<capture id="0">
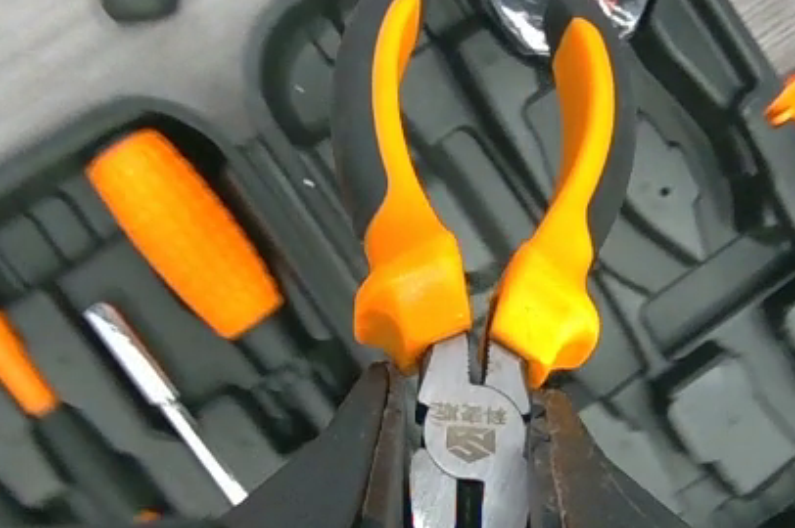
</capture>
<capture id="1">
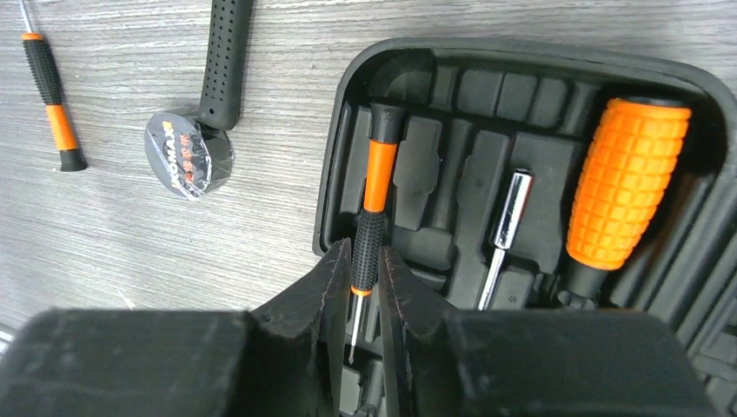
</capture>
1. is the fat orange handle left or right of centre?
Right.
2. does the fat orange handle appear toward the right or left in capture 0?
Left.
